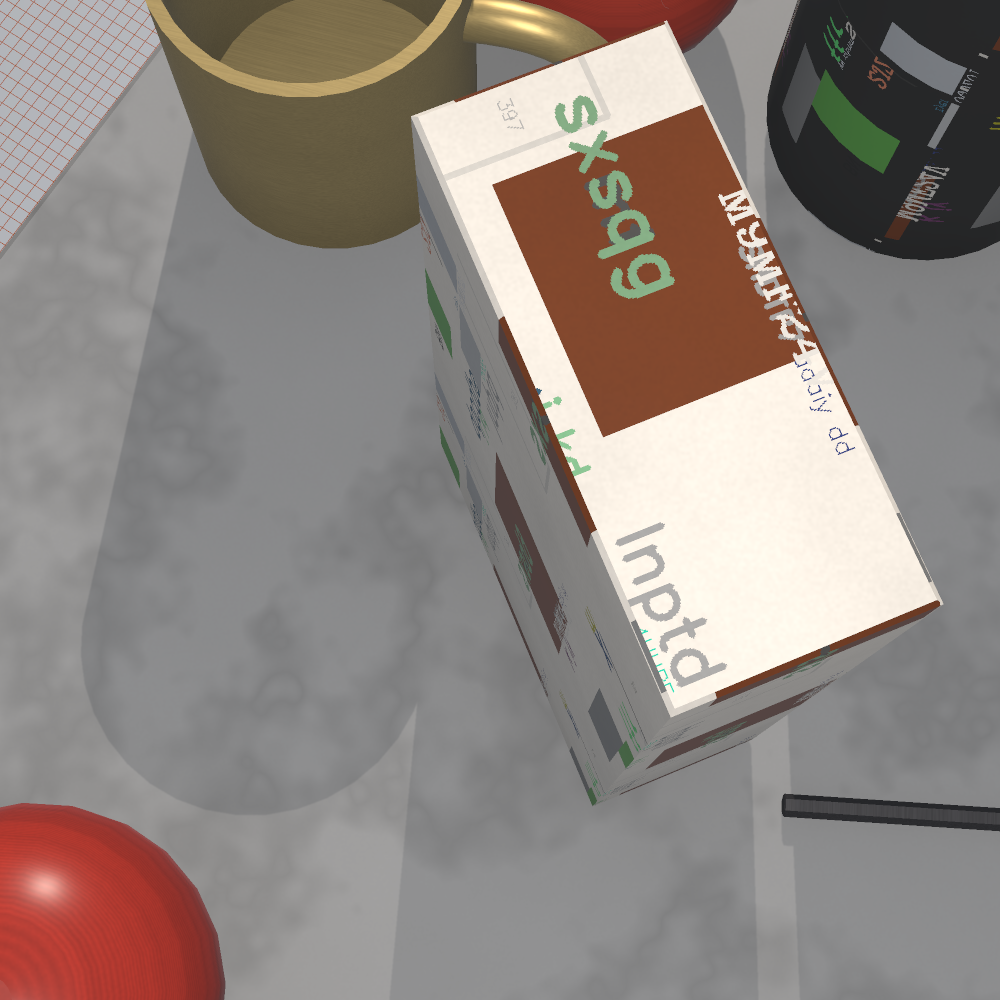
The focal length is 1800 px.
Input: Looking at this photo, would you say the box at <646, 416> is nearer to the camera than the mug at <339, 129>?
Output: yes
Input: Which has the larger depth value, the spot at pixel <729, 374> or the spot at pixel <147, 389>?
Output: the spot at pixel <147, 389>
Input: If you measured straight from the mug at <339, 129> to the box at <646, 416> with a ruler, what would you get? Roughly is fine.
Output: around 0.15 m
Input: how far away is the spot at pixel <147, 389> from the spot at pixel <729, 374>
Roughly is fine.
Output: around 0.22 m
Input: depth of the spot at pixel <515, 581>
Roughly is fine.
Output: around 0.37 m
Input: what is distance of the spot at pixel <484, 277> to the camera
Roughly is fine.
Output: around 0.25 m
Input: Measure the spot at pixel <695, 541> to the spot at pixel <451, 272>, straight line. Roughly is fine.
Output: around 0.06 m
